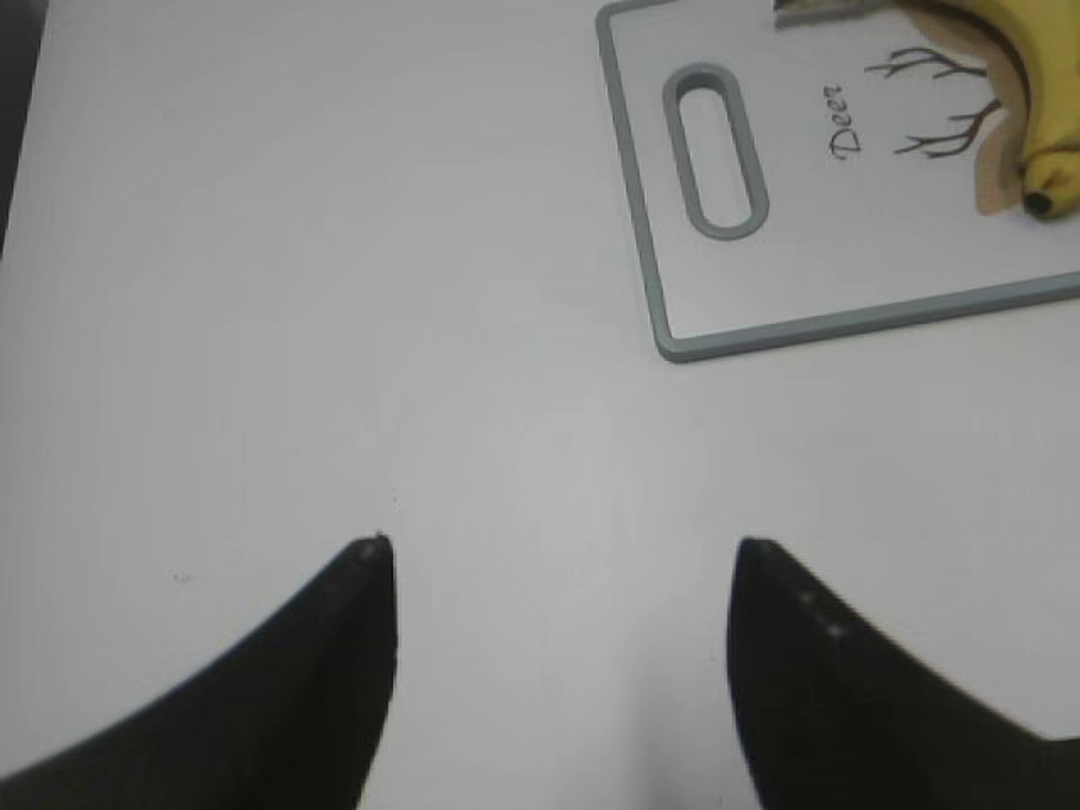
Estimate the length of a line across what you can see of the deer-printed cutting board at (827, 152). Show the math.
Physical span ~ 19.0 cm
Edges: (628, 186), (1023, 120)
Span in the image = sqrt((1023 - 628)**2 + (186 - 120)**2) = 400 px
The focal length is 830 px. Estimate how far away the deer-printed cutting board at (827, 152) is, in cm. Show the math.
Distance = focal length * physical span / span in the image = 830 * 19.0 / 400 = 39.4 cm
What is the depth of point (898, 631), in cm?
33.6
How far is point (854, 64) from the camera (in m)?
0.430
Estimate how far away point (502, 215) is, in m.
0.440
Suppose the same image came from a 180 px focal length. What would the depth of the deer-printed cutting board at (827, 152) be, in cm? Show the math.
Distance = focal length * physical span / span in the image = 180 * 19.0 / 400 = 8.6 cm
